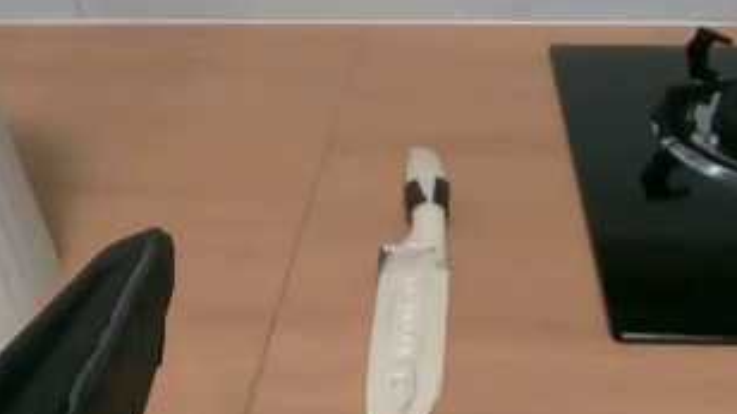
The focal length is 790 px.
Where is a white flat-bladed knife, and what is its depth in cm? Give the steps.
Pixel: (407, 338)
Endpoints: (376, 297), (445, 302)
Apparent span = sqrt((445 - 376)^2 + (302 - 297)^2) = 69 px
Actual span ≈ 3.7 cm
Distance = focal length * actual span / apparent span = 790 * 3.7 / 69 = 42.4 cm
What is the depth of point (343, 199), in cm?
51.7
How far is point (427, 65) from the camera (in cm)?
67.9
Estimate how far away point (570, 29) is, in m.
0.740
